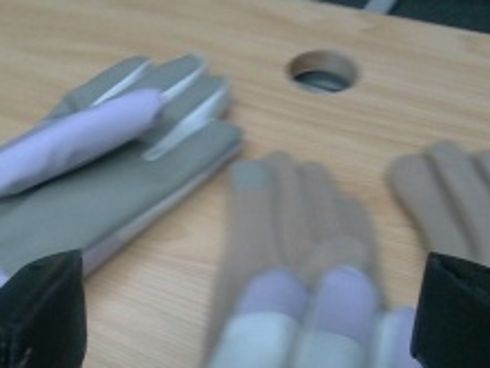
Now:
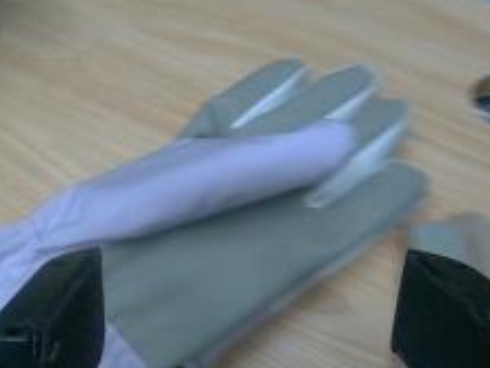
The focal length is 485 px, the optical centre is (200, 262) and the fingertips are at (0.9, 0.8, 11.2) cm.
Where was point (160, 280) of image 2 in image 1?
[27, 224]
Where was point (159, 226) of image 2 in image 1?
[23, 183]
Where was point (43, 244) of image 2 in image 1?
out of view
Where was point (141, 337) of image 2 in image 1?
[11, 265]
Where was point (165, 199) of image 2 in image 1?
[23, 161]
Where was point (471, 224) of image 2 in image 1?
[276, 160]
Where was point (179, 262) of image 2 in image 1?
[42, 210]
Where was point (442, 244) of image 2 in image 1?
[254, 177]
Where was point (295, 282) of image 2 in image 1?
[135, 215]
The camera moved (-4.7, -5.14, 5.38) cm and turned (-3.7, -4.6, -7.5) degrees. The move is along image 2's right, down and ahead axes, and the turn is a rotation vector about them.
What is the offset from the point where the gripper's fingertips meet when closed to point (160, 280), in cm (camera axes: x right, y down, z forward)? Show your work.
In image 1: (27, 224)
Lens distortion: small
Without the rotation = (27, 224) rotated by (3.7, 4.6, 7.5) degrees = (77, 174)
Disparity in y = 174 - 280 = -106 px
Pixels from centre = 174 - 262 = -88 px
Depth = (focal length * move down - pixels from centre * move ahead) / disparity = (485 * (-5.14) - (-88) * 5.38) / (-106) = (-2492.9 - (-473.44)) / (-106) = -2019.46 / (-106) = 19.1 cm
Right of the camera = (x - centre x) * depth / focal length = (160 - 200) * 19.1 / 485 = -1.6 cm
Down from the camera = (y - centre y) * depth / focal length = (280 - 262) * 19.1 / 485 = 0.7 cm
From the fingertips = (right, down, depth) - fingertips = (-1.6, 0.7, 19.1) - (0.9, 0.8, 11.2) = (-2.5, -0.1, 7.9) cm
Between the fingers? no
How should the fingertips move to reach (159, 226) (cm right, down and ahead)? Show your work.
In image 1: (23, 183)
Lens distortion: small
Without the rotation = (23, 183) rotated by (3.7, 4.6, 7.5) degrees = (77, 133)
Disparity in y = 133 - 226 = -93 px
Pixels from centre = 133 - 262 = -129 px
Depth = (focal length * move down - pixels from centre * move ahead) / disparity = (485 * (-5.14) - (-129) * 5.38) / (-93) = (-2492.9 - (-694.02)) / (-93) = -1798.88 / (-93) = 19.3 cm
Right of the camera = (x - centre x) * depth / focal length = (159 - 200) * 19.3 / 485 = -1.6 cm
Down from the camera = (y - centre y) * depth / focal length = (226 - 262) * 19.3 / 485 = -1.4 cm
From the fingertips = (right, down, depth) - fingertips = (-1.6, -1.4, 19.3) - (0.9, 0.8, 11.2) = (-2.5, -2.2, 8.1) cm
Between the fingers? no
